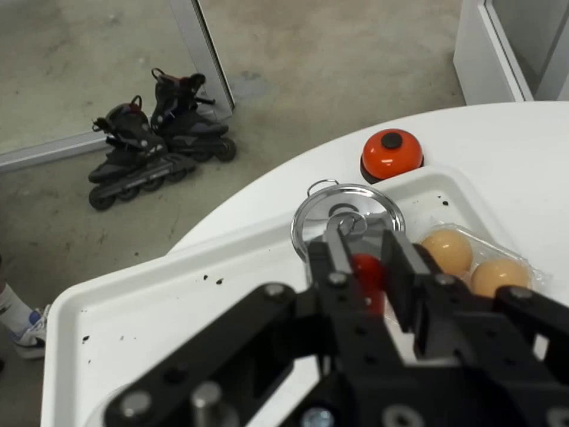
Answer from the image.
Question: What distance is there between the spot at pixel x=543, y=67 and the spot at pixel x=252, y=85 (m)? Tell me briefly.
Answer: About 1.10 m.

Question: Quick one: depth of the spot at pixel x=440, y=88 (m)? Tell me briefly.
Answer: Approximately 1.55 m.

Question: the spot at pixel x=82, y=24 or the spot at pixel x=441, y=174 nearer to camera
Answer in a sentence.
Answer: Pretty sure it's the spot at pixel x=441, y=174.

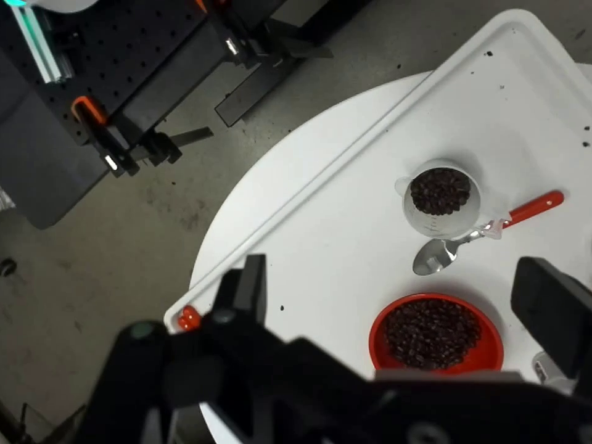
Question: What distance is there between the spot at pixel x=103, y=269 and the spot at pixel x=420, y=46 (m)? Tell me briefly.
Answer: About 1.40 m.

Question: Quick one: depth of the spot at pixel x=420, y=46 (m)? Tell me briefly.
Answer: Approximately 1.27 m.

Question: the spot at pixel x=343, y=82 or the spot at pixel x=103, y=269 nearer to camera
Answer in a sentence.
Answer: Pretty sure it's the spot at pixel x=343, y=82.

